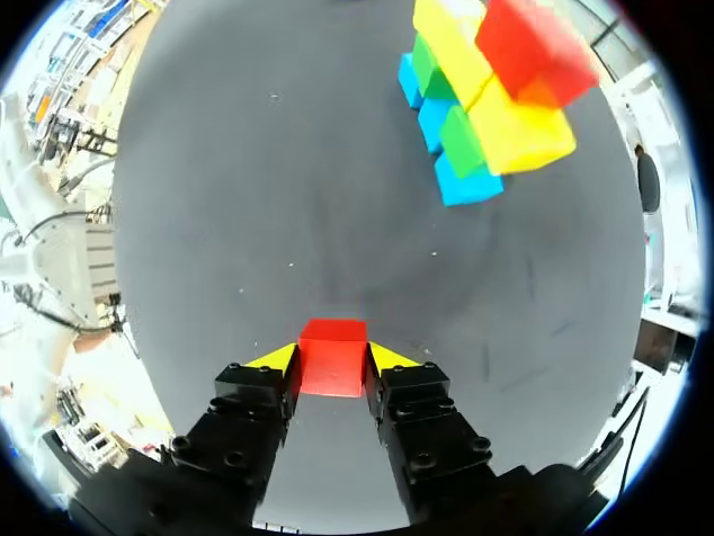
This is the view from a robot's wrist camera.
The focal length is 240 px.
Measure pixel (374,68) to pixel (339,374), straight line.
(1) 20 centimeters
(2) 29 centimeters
1
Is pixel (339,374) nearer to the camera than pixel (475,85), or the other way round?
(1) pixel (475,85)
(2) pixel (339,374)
1
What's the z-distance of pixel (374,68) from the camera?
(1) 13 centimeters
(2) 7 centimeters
1
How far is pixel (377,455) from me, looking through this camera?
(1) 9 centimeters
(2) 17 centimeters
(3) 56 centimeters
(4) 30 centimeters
2
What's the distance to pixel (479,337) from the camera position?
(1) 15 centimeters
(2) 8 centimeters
1
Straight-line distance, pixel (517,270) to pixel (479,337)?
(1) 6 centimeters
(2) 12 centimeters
1
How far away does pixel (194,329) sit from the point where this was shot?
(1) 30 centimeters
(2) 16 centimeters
2
